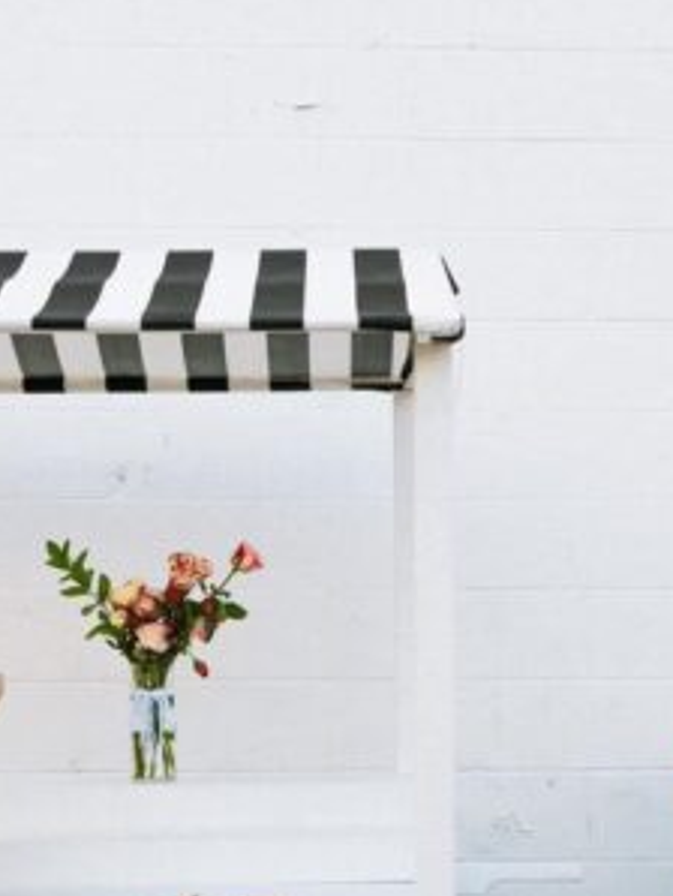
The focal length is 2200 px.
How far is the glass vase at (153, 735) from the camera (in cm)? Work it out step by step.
Opposite edges: (153, 688), (153, 784)
Physical span ≈ 19.3 cm
Span in the image = 784 − 688 = 96 px
Distance = focal length × physical span / span in the image = 2200 × 19.3 / 96 = 442.3 cm
